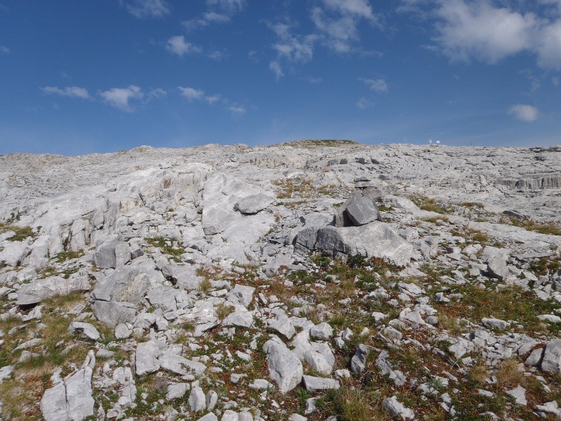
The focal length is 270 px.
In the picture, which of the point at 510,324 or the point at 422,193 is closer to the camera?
the point at 510,324

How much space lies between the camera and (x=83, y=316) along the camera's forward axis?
30.1ft

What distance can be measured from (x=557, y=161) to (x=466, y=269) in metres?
23.1

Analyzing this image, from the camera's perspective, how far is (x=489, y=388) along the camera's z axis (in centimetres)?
618

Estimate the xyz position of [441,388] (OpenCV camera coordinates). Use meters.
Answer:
(3.74, 4.12, 6.25)

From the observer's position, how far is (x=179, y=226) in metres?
16.0

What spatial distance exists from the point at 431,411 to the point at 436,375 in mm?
1042

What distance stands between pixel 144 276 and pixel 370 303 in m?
8.54

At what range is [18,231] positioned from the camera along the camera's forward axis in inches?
683

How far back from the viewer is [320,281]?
11289 mm

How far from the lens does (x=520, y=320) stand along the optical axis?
27.6 feet

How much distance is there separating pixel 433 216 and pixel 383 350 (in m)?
11.7

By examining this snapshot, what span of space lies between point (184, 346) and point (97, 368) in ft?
7.17

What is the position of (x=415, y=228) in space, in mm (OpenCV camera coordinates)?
(7241, 984, 14469)

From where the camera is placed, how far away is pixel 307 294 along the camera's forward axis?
1058cm

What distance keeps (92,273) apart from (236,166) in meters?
22.2

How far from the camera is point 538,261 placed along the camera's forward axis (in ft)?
36.5

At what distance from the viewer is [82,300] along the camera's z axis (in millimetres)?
10211

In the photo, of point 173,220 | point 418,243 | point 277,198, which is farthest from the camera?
point 277,198

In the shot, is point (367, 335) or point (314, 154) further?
point (314, 154)

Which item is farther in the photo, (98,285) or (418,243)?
(418,243)

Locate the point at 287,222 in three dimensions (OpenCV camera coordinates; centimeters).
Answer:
(44, 70, 1593)

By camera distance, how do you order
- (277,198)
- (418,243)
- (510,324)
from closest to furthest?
(510,324) < (418,243) < (277,198)
